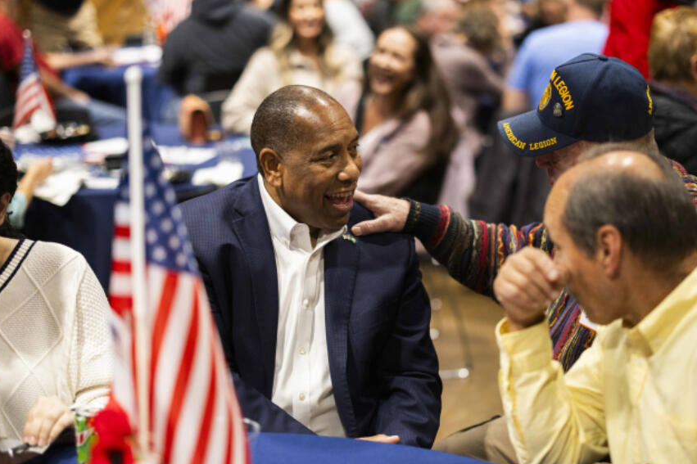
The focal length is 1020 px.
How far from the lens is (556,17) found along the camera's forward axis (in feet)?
24.1

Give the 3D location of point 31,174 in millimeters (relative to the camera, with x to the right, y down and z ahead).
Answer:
(-1264, -229, 4138)

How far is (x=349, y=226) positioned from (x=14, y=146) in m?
3.19

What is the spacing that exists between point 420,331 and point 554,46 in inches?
140

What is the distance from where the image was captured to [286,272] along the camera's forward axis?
2628mm

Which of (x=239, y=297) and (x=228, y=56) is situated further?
(x=228, y=56)

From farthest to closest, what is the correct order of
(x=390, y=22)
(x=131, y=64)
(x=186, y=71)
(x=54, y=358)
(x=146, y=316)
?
(x=390, y=22) > (x=131, y=64) > (x=186, y=71) > (x=54, y=358) > (x=146, y=316)

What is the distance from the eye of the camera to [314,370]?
260 centimetres

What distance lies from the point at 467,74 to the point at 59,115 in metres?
2.65

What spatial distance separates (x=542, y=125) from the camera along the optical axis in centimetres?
260

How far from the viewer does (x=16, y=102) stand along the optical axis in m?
5.64

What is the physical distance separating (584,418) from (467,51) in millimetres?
5148

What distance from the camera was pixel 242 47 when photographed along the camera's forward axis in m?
6.92

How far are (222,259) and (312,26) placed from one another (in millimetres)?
3404

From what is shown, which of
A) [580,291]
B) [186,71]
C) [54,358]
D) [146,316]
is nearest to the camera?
[146,316]

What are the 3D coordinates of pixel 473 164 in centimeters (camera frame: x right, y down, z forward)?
(83, -45, 668)

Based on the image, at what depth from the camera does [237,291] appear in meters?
2.60

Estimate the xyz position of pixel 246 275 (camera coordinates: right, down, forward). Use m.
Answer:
(-0.26, 0.11, 2.60)

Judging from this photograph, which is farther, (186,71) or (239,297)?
(186,71)

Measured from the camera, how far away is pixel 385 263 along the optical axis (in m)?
2.65

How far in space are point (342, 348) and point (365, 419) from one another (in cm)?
20

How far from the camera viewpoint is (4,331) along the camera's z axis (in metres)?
2.35

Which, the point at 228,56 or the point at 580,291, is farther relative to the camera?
the point at 228,56
